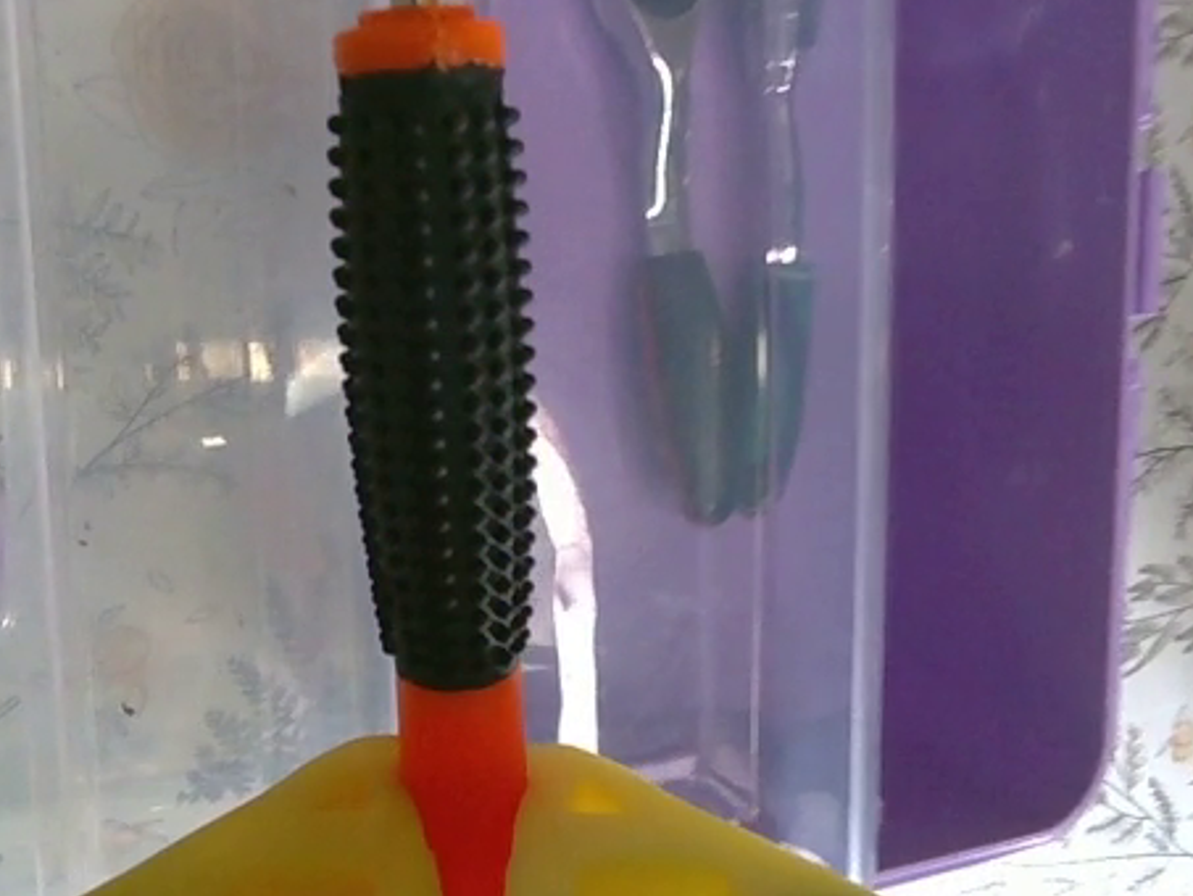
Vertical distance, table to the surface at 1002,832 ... 7 centimeters.
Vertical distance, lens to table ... 23 centimeters.
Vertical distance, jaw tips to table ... 15 centimeters.
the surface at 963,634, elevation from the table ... 3 centimeters.
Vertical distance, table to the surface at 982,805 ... 6 centimeters.
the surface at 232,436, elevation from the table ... 0 centimeters.
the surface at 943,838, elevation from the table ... 7 centimeters.
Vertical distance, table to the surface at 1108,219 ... 7 centimeters.
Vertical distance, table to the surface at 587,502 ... 0 centimeters.
